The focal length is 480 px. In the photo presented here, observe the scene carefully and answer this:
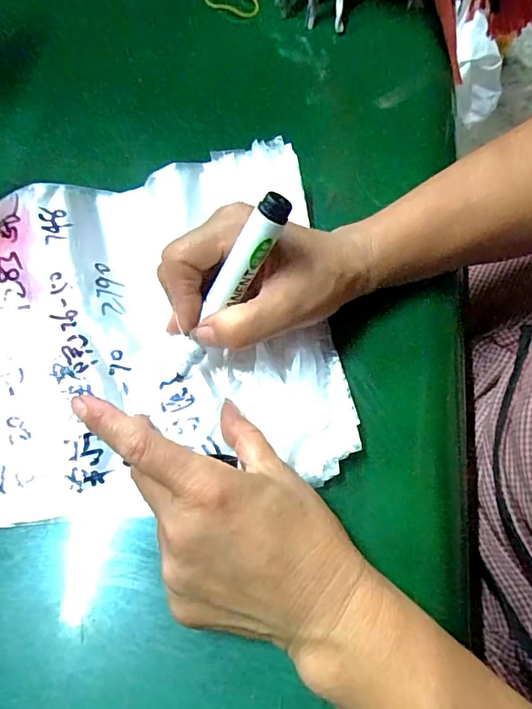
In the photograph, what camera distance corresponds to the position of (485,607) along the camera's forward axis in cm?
36.7

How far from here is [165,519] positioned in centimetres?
21.2

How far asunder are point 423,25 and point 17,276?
0.402 metres

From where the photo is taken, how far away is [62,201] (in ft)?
1.039

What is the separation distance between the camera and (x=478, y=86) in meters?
0.741

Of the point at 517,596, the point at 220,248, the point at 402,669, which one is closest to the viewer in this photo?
the point at 402,669

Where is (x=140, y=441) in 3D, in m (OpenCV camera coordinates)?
(-0.055, 0.038, 0.212)

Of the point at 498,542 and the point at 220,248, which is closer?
the point at 220,248

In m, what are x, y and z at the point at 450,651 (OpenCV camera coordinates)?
(0.076, 0.122, 0.198)

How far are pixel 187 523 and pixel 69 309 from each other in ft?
0.516

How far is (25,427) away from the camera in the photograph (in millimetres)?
272

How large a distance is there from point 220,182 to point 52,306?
13.4 centimetres

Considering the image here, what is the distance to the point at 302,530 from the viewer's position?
211 millimetres

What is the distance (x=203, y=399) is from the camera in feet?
0.931

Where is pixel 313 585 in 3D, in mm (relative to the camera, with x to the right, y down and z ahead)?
(20, 97, 204)

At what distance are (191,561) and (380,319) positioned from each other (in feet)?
0.595

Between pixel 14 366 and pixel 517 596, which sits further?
pixel 517 596

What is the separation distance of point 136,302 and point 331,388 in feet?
0.440

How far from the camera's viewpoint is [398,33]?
1.435ft

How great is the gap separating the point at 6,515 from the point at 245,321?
0.539 feet

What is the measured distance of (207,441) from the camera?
27.3 cm

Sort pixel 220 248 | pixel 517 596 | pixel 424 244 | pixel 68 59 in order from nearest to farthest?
pixel 220 248 < pixel 424 244 < pixel 517 596 < pixel 68 59

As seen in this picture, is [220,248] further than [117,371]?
No
